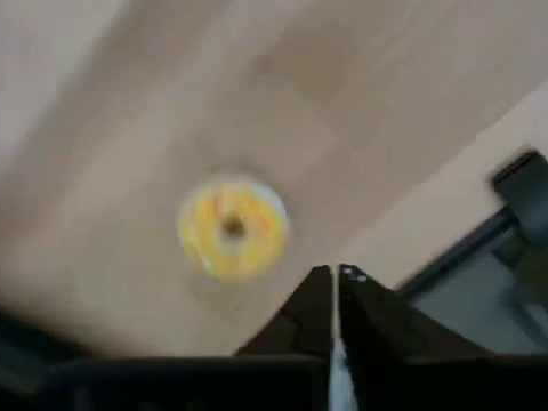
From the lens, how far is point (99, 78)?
0.504ft

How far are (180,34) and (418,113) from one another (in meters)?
0.11

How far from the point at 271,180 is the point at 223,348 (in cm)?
12.0

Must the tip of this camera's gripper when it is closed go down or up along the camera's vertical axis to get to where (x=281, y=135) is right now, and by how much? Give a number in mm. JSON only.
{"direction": "up", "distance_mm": 53}

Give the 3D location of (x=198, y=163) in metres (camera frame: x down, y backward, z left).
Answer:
(-0.019, -0.175, 0.035)

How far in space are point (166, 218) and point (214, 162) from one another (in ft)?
0.13

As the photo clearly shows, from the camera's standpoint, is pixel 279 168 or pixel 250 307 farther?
pixel 250 307

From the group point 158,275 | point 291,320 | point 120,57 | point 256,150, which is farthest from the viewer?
point 158,275

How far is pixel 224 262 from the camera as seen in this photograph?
0.650 ft

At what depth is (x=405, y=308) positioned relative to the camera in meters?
0.07

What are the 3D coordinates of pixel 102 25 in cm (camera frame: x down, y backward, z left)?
(-6.9, -14.5, 6.5)

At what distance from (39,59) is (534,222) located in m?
0.26

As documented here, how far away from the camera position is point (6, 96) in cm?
15.4

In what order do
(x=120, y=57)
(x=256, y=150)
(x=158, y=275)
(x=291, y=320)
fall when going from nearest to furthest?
1. (x=291, y=320)
2. (x=120, y=57)
3. (x=256, y=150)
4. (x=158, y=275)

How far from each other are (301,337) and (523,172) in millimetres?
182

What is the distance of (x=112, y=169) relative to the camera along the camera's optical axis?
17.3 cm

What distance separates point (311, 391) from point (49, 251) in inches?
7.60

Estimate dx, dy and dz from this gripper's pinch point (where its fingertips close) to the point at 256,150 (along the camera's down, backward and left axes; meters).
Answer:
(-0.046, -0.066, 0.025)

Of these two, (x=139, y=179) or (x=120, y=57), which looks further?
(x=139, y=179)

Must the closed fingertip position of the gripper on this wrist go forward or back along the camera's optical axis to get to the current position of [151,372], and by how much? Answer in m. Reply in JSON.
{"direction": "back", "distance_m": 0.073}

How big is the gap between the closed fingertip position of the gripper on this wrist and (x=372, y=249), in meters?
0.11

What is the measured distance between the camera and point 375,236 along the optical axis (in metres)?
0.21

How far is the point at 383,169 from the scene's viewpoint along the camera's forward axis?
186 mm

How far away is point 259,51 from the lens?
0.15 metres

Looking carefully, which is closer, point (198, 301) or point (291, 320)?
point (291, 320)

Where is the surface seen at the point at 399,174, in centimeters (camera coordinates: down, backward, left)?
(-1.6, -18.8, -6.5)

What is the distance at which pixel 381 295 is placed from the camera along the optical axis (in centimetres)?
8.0
